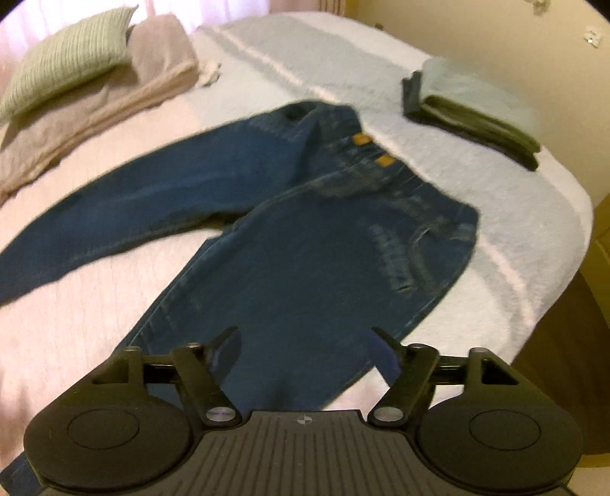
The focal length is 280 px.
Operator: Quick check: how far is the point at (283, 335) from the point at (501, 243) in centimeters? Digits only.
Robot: 35.6
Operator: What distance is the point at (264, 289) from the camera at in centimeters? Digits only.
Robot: 33.7
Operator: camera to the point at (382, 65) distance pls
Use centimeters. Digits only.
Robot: 63.6
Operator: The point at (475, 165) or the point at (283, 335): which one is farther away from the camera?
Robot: point at (475, 165)
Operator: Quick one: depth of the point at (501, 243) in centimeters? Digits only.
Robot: 36.2
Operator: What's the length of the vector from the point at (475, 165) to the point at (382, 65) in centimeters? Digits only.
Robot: 42.8
